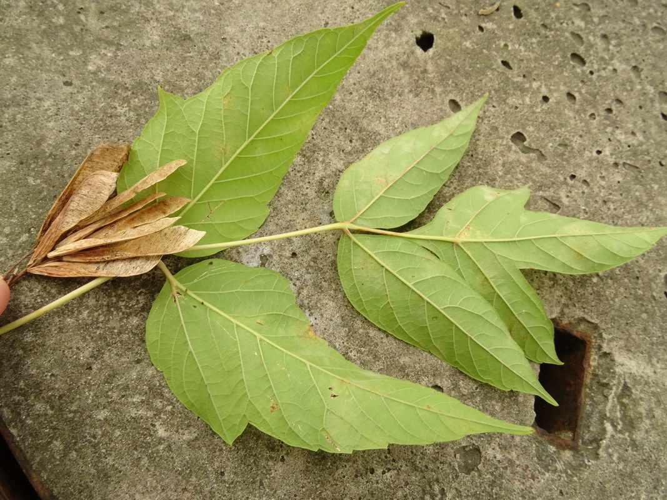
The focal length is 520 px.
**Give me a length estimate for the leaf midrib near [306, 362]. Use a full sentence.**
The length of the leaf midrib near [306, 362] is about 9.2 centimeters.

**Grasp planning: width of the cluster of dried samaras? Use a full sentence.**
The true width of the cluster of dried samaras is 3.1 centimeters.

**What is the real-world size of the dried winged seed near [142, 246] at its longest? Use a full sentence.**
A ruler laid along the dried winged seed near [142, 246] would read about 3.6 centimeters.

